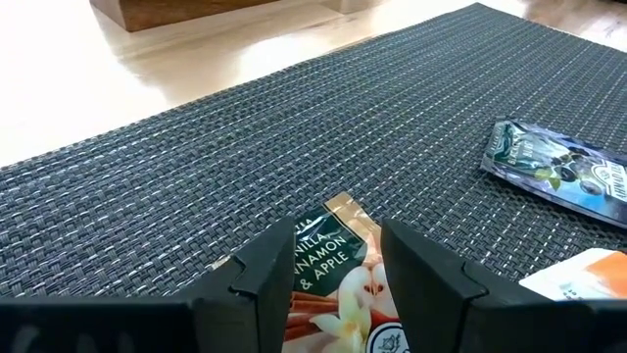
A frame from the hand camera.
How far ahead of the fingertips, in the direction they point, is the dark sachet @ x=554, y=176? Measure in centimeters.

Roughly 6.1 cm.

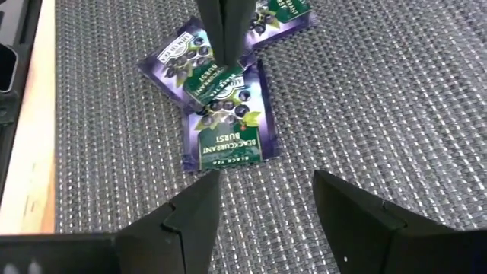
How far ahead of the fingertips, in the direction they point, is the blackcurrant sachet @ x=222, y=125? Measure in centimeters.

Roughly 7.4 cm.

